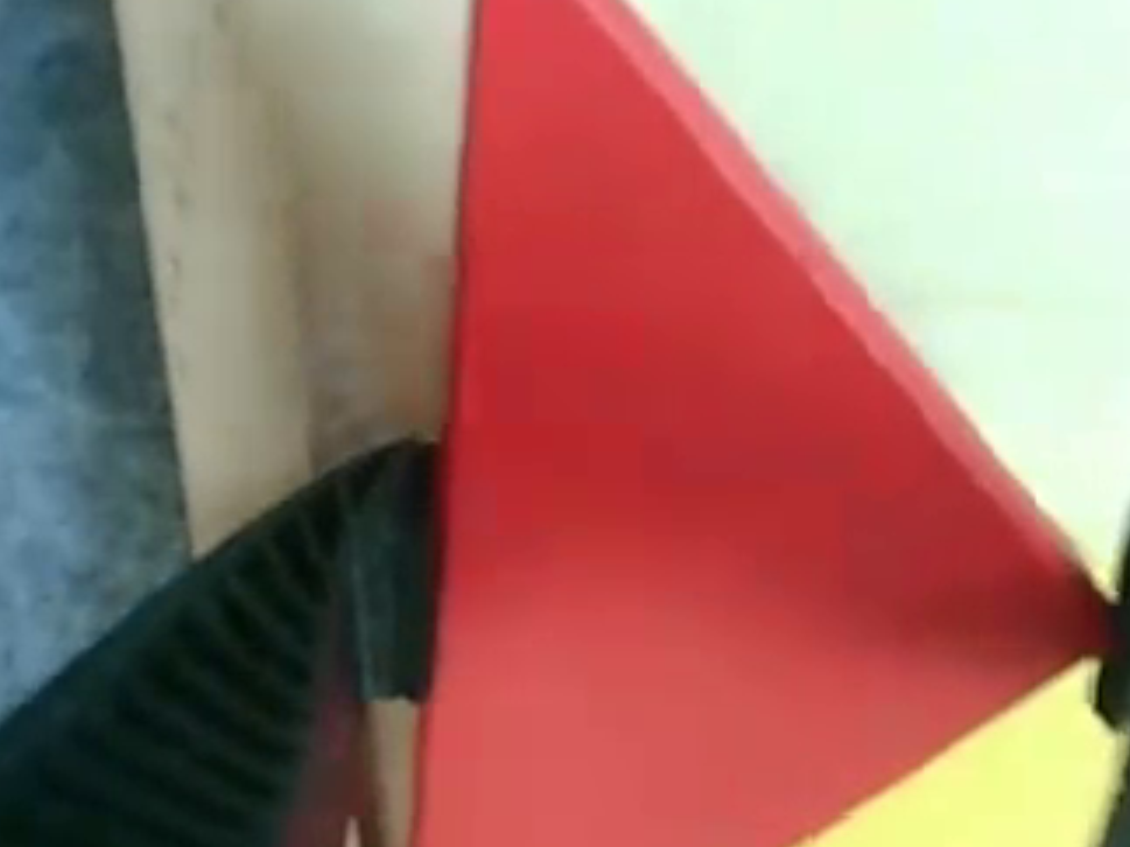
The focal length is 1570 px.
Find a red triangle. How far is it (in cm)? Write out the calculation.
Position in the image: (673, 481)
Edges: (441, 451), (1024, 490)
Apparent size = √((1024 − 441)² + (490 − 451)²) = 584 px
Real size ≈ 4.0 cm
Distance from the camera = focal length × real size / apparent size = 1570 × 4.0 / 584 = 10.8 cm
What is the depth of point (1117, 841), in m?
0.083
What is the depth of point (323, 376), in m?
0.121
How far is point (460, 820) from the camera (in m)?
0.118
